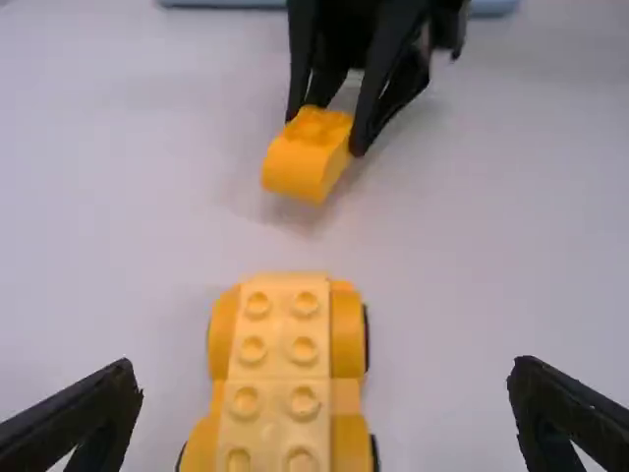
**Tell me how to nudge the arm so it's aiming right at the yellow block @ (309, 156).**
Left 0.7 centimetres and up 2.9 centimetres

**Suppose you drive the end effector forward by 13 centimetres. Would you still come up short of the yellow block @ (309, 156)?**
Nope

